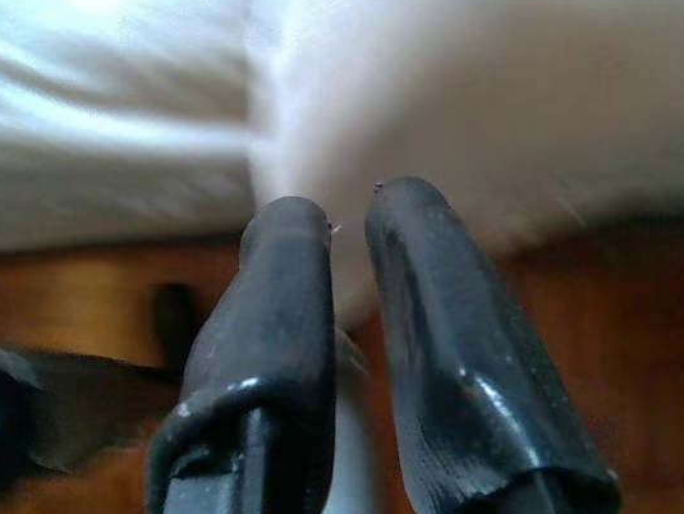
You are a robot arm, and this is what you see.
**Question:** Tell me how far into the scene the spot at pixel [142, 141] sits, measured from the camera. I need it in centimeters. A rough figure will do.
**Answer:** roughly 26 cm

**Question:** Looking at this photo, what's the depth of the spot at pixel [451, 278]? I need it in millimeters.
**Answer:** roughly 65 mm

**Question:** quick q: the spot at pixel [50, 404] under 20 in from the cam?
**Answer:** yes

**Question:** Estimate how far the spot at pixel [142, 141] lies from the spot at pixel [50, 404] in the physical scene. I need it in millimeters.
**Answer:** roughly 210 mm

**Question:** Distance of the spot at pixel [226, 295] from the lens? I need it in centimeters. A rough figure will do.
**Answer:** roughly 7 cm

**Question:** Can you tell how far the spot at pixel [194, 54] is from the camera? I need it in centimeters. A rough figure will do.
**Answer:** roughly 23 cm

